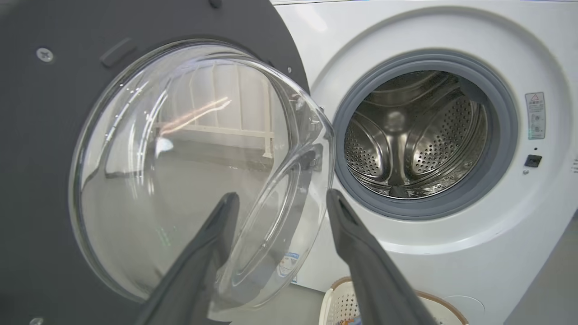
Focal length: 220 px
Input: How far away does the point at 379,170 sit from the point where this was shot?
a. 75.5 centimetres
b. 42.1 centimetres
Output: a
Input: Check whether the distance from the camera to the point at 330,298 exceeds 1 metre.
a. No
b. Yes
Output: a
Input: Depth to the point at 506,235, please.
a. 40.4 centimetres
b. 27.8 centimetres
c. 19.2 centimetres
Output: a
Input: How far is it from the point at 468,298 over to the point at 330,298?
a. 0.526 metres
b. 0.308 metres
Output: b
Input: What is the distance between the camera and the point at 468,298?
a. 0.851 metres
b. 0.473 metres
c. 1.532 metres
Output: b
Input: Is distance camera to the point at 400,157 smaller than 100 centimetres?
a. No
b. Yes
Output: b
